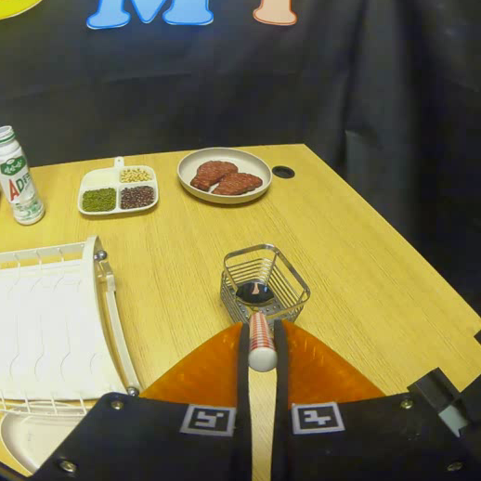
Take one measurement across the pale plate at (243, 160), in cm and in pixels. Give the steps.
Physical span ≈ 20.3 cm
Edges: (178, 175), (271, 175)
Span in pixels = 271 - 178 = 93 px
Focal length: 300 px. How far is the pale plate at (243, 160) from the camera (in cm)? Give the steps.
Distance from the camera = focal length × physical span / span in pixels = 300 × 20.3 / 93 = 65.5 cm
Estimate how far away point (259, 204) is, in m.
0.614
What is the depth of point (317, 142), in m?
1.086
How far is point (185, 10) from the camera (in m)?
0.635
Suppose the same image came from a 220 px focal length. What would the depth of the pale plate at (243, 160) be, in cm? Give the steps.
Distance from the camera = focal length × physical span / span in pixels = 220 × 20.3 / 93 = 48.0 cm
